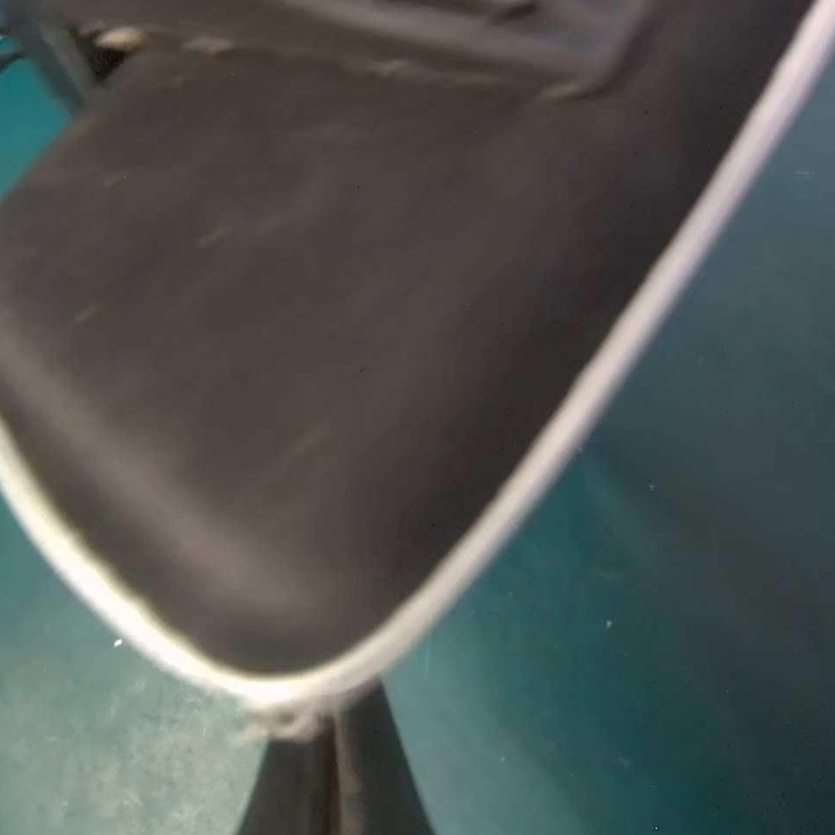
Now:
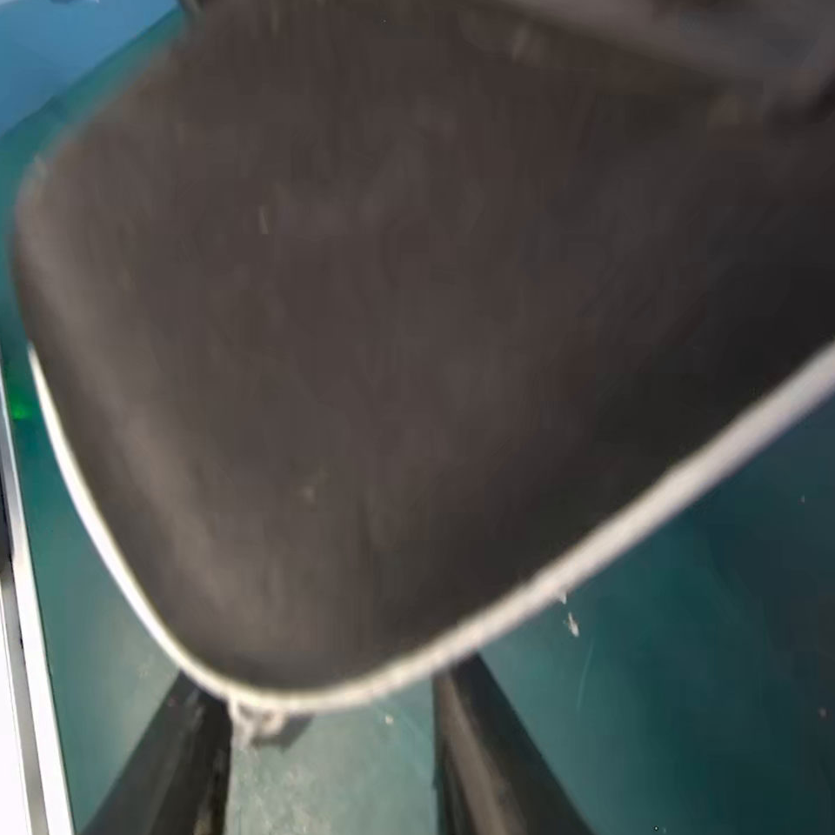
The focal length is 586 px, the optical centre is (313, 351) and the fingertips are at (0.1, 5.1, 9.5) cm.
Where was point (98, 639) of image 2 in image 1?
out of view
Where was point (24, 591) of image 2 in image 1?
out of view
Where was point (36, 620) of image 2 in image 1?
out of view
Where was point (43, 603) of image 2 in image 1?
out of view
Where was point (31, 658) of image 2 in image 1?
out of view
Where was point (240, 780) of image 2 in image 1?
out of view
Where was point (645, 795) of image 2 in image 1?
[481, 733]
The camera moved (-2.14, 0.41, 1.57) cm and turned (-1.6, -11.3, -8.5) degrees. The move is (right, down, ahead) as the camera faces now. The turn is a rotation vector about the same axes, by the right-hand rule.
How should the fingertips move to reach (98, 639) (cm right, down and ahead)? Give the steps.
Match in image 1: out of view, so can't triangulate
Depth by eye ≈ 26.7 cm
Right of the camera ≈ -9.8 cm
Down from the camera ≈ 12.3 cm
From the fingertips = (right, down, depth) - fingertips = (-9.8, 12.3, 26.7) - (0.1, 5.1, 9.5) = (-9.9, 7.2, 17.2) cm
Would the fingertips close on that exact spot? no
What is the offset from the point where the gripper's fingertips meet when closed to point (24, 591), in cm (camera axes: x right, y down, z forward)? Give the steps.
Match in image 1: out of view, so can't triangulate
Depth by eye ≈ 29.3 cm
Right of the camera ≈ -14.5 cm
Down from the camera ≈ 11.3 cm
From the fingertips = (right, down, depth) - fingertips = (-14.5, 11.3, 29.3) - (0.1, 5.1, 9.5) = (-14.6, 6.2, 19.8) cm
Would the fingertips close on that exact spot? no
